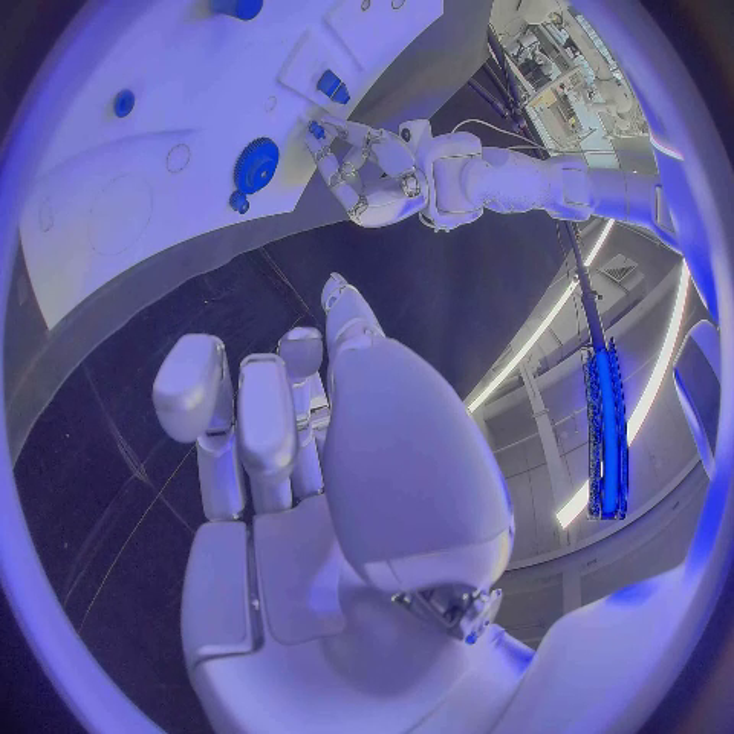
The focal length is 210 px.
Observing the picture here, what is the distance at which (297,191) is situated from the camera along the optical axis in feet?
1.022

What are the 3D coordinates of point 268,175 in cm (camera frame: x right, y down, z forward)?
(-11.0, -18.5, 19.5)

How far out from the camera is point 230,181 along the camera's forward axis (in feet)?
0.570

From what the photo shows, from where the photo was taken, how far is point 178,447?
0.486 m

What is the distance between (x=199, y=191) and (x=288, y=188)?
16.9 cm

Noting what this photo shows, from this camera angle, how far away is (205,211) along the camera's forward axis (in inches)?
6.88

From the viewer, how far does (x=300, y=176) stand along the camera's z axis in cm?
28.2

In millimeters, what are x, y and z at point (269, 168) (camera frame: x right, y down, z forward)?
(-107, -188, 190)

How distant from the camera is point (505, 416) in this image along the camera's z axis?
8.260ft

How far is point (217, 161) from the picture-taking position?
5.48 inches

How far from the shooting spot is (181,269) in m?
0.199

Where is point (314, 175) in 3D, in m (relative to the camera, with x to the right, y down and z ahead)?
(-0.084, -0.283, 0.315)

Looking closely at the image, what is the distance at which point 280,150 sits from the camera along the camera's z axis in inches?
7.88
